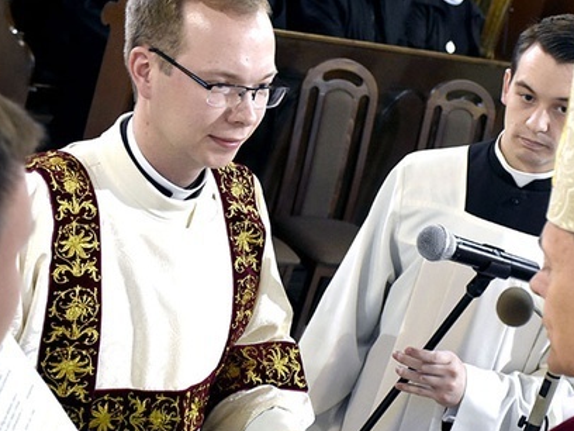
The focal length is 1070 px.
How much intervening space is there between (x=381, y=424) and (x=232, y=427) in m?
0.61

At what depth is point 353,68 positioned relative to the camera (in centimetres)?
526

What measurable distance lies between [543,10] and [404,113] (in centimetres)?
391

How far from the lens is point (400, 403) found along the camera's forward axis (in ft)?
9.63

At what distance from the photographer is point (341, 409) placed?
3.09m

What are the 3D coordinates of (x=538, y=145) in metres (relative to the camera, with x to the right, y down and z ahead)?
(0.68, -0.19, 2.90)

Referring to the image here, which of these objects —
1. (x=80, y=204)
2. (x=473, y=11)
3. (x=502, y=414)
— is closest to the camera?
(x=80, y=204)

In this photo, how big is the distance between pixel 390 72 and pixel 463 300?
3670mm

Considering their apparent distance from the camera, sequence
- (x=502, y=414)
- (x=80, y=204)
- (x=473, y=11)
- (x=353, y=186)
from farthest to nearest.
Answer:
(x=473, y=11), (x=353, y=186), (x=502, y=414), (x=80, y=204)

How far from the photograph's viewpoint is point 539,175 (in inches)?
117

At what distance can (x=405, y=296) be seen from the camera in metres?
2.94

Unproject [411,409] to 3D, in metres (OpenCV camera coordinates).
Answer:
(0.34, 0.53, 2.92)

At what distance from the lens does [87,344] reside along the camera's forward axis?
2.22 metres

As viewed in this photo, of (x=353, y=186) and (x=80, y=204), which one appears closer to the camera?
(x=80, y=204)

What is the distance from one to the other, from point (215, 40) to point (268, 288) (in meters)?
0.64

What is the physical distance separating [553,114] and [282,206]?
255 centimetres

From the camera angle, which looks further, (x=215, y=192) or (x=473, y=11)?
(x=473, y=11)

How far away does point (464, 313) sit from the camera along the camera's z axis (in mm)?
2914

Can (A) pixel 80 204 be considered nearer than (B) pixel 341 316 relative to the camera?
Yes

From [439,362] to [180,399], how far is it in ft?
2.20

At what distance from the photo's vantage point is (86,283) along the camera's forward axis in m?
2.22

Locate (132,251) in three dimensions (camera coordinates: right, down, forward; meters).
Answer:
(-0.33, 0.08, 2.29)

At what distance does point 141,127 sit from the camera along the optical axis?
2329mm
